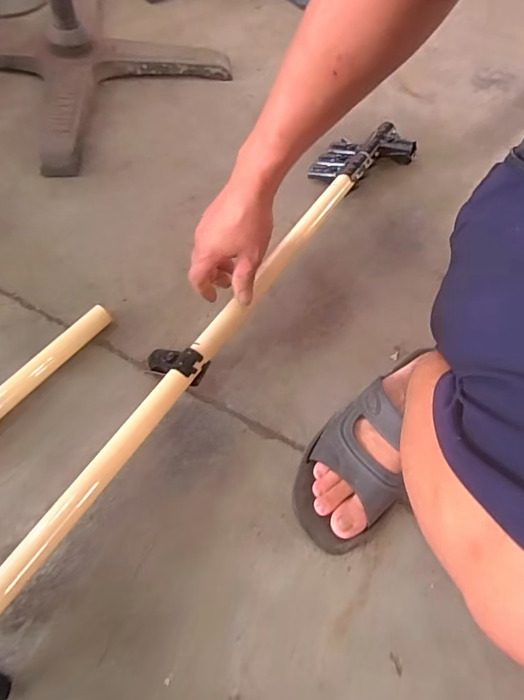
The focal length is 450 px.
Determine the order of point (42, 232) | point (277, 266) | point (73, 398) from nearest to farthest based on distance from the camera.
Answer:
point (73, 398)
point (277, 266)
point (42, 232)

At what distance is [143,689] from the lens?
419 mm

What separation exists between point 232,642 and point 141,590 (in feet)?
0.34

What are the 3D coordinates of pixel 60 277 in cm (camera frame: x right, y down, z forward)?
(-27.9, -10.0, 62.7)

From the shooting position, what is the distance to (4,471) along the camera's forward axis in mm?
502

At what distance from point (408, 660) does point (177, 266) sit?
1.757ft

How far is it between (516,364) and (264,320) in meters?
0.44

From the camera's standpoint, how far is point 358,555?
0.49m

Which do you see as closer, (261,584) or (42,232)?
(261,584)

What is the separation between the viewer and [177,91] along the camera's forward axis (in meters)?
0.81

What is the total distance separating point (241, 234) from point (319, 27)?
0.19 meters

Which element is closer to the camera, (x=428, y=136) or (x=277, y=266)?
(x=277, y=266)

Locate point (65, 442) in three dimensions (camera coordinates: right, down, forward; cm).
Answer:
(-22.6, 10.6, 51.9)

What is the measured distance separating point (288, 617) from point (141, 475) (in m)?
0.21

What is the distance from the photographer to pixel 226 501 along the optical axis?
498mm

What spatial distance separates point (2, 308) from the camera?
60.2cm

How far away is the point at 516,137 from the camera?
2.756ft

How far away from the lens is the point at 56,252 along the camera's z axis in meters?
0.65

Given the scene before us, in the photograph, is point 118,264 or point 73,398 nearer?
point 73,398

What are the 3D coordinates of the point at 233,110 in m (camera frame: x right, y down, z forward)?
(-0.050, -0.420, 0.795)

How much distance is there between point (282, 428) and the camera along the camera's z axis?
546 mm

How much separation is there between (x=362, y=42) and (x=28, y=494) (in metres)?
0.53

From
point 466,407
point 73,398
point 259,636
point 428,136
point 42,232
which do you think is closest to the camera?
point 466,407
